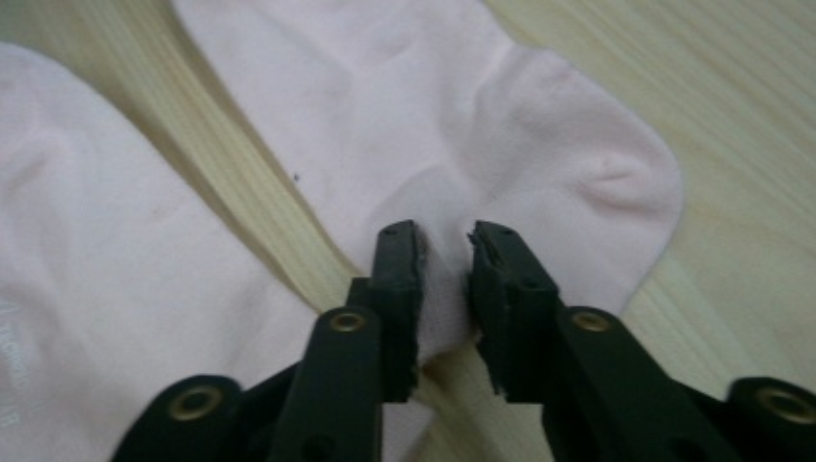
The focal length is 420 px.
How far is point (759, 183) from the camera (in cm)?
12.5
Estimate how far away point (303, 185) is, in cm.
12.0
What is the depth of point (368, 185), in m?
0.105
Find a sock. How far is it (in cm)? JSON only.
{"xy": [433, 124], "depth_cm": 11.0}
